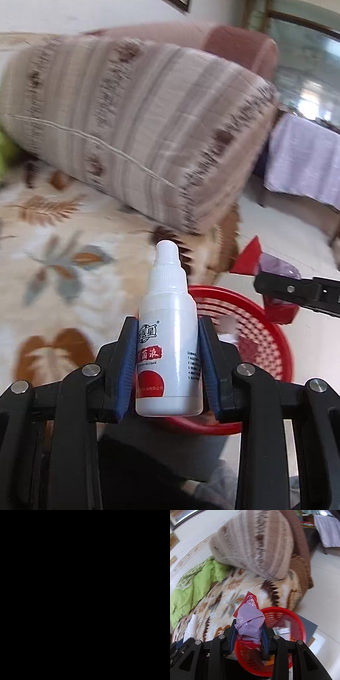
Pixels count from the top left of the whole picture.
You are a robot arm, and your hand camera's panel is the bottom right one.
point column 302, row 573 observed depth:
0.371 m
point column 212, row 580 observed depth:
0.765 m
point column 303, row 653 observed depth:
0.051 m
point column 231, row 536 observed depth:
0.306 m
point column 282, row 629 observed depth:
0.231 m
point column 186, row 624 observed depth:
0.508 m
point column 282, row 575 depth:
0.303 m
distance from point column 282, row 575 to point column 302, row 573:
0.170 m
